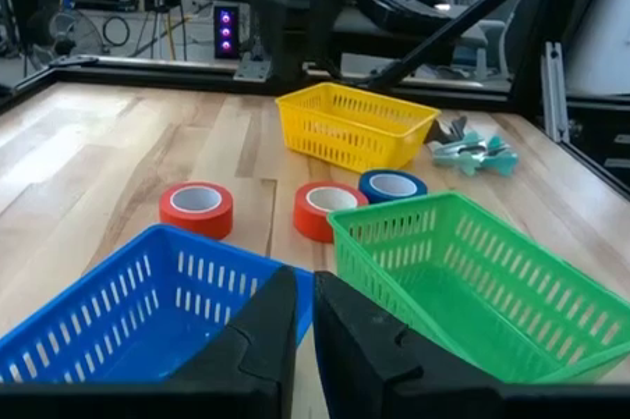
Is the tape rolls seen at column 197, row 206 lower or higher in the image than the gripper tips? The tape rolls seen at column 197, row 206 is higher in the image.
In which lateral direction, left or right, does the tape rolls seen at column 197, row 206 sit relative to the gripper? I'm going with left.
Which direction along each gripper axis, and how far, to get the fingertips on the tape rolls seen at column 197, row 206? Shift 6.7 cm left, 7.3 cm down and 26.9 cm forward.
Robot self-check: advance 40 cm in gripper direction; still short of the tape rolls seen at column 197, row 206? no
